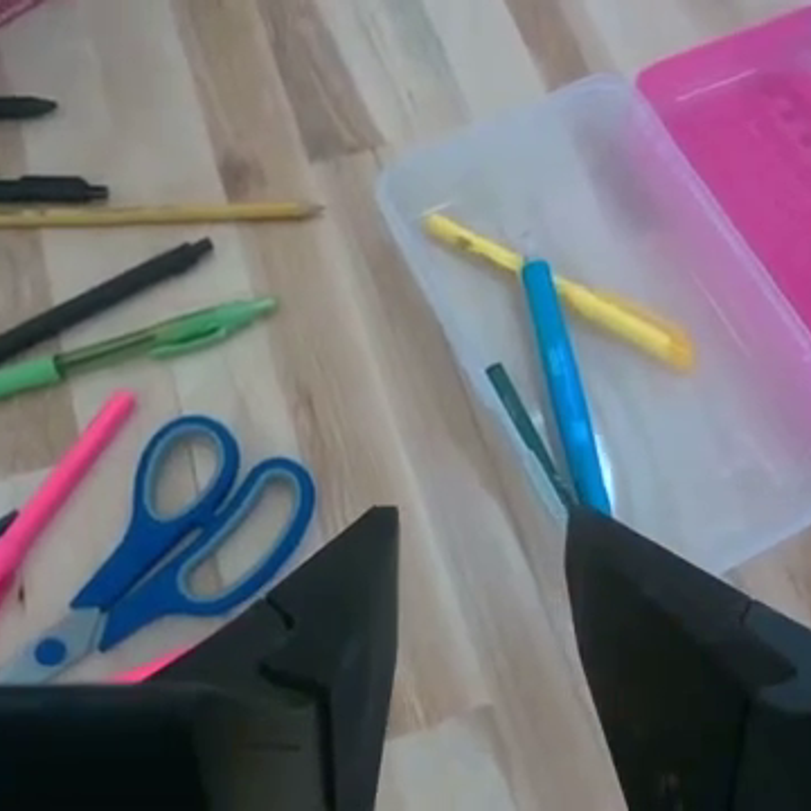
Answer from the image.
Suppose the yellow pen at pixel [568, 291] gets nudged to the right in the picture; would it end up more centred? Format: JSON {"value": "no"}
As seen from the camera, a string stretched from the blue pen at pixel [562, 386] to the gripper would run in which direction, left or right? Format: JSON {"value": "left"}
